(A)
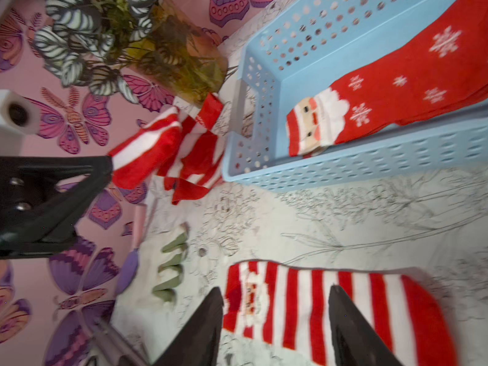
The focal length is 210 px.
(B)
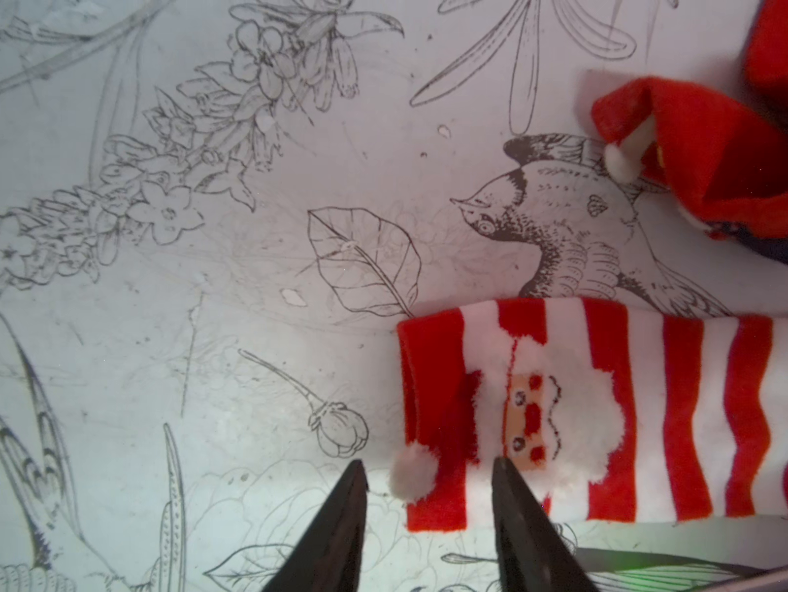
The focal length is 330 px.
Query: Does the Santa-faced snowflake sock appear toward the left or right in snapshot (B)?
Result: right
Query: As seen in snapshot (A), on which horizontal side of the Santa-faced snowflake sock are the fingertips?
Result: left
